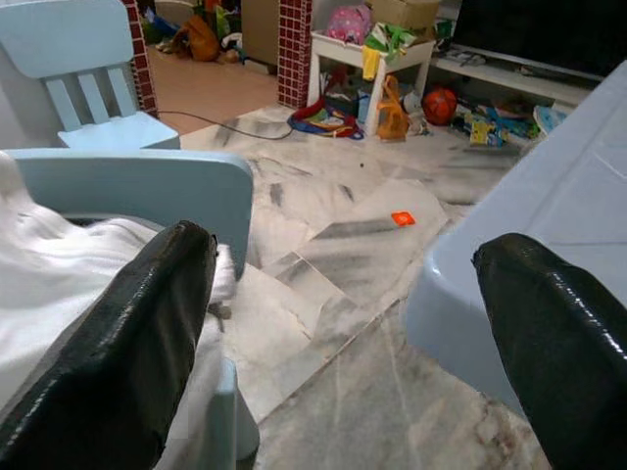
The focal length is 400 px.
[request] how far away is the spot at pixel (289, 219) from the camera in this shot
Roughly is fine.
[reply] It's roughly 1400 mm from the lens.
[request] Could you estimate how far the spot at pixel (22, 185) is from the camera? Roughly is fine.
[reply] 333 mm.
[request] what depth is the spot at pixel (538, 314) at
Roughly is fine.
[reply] 77 mm from the camera.
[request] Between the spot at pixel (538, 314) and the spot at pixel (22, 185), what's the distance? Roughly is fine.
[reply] That's roughly 390 mm.
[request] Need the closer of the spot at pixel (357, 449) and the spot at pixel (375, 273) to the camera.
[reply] That would be the spot at pixel (357, 449).
